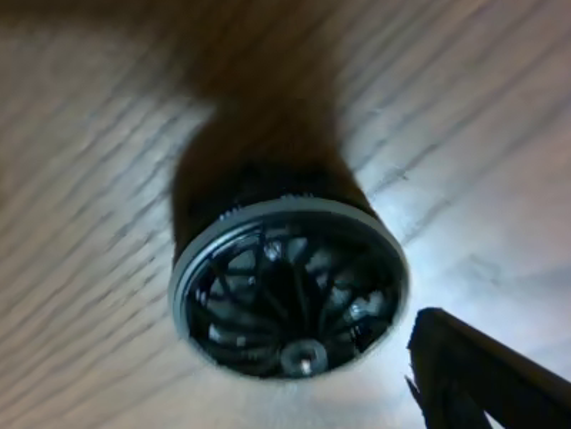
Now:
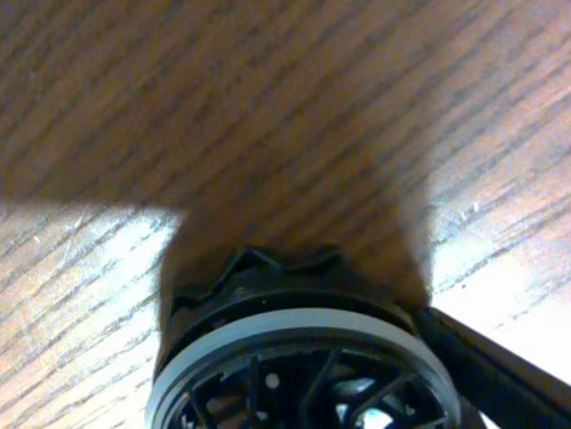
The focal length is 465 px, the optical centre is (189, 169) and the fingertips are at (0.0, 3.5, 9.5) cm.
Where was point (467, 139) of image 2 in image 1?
[397, 54]
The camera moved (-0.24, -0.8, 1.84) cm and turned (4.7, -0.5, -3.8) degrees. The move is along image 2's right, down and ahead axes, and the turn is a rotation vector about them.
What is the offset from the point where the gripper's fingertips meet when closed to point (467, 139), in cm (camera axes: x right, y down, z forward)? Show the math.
Match in image 1: (397, 54)
Lens distortion: small
Without the rotation = (397, 54) rotated by (-4.7, 0.5, 3.8) degrees = (404, 107)
Disparity in x = 404 - 467 = -63 px
Pixels from centre = 404 - 189 = 215 px
Depth = (focal length × move right - pixels from centre × move ahead) / disparity = (465 × (-0.24) - 215 × 1.84) / (-63) = (-111.6 - 395.6) / (-63) = -507.2 / (-63) = 8.1 cm
Right of the camera = (x - centre x) × depth / focal length = (467 - 189) × 8.1 / 465 = 4.8 cm
Down from the camera = (y - centre y) × depth / focal length = (139 - 169) × 8.1 / 465 = -0.5 cm
Offset = (right, down, depth) - fingertips = (4.8, -0.5, 8.1) - (0.0, 3.5, 9.5) = (4.8, -4.0, -1.4) cm
Would the fingertips close on that exact spot? no
